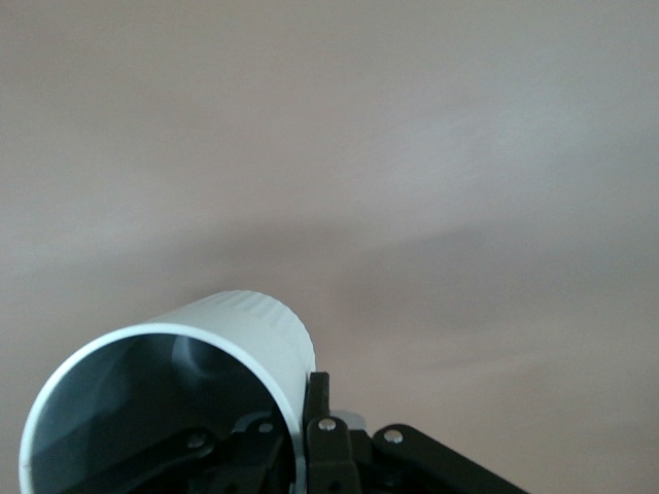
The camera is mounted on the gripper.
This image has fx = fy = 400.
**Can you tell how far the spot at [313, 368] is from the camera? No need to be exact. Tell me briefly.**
The distance between the lens and the spot at [313, 368] is 0.20 metres.

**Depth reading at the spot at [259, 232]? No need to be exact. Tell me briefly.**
In this image, the depth of the spot at [259, 232] is roughly 0.33 metres.

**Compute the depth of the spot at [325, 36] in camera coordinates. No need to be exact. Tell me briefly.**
Looking through the camera, the spot at [325, 36] is about 0.30 metres away.

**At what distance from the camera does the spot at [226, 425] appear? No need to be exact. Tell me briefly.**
The spot at [226, 425] is at a depth of 0.20 metres.

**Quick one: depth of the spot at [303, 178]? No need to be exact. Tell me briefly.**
The spot at [303, 178] lies at roughly 0.32 metres from the camera.

